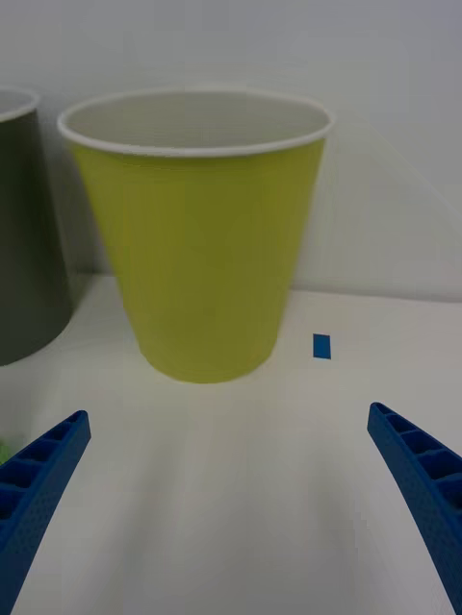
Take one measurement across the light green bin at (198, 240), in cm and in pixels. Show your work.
Physical span ≈ 28.0 cm
Opposite edges: (161, 371), (199, 88)
Apparent span = sqrt((199 - 161)^2 + (371 - 88)^2) = 286 px
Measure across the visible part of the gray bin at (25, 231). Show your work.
Physical span ≈ 24.2 cm
Opposite edges: (36, 98), (36, 351)
Apparent span = 351 - 98 = 253 px
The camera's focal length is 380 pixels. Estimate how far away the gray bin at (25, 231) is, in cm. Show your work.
Distance = focal length * physical span / apparent span = 380 * 24.2 / 253 = 36.3 cm
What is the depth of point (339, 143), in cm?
38.0
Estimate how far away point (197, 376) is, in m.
0.365
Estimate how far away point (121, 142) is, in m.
0.350
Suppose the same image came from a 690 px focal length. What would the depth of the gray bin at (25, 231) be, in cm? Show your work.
Distance = focal length * physical span / apparent span = 690 * 24.2 / 253 = 66.0 cm
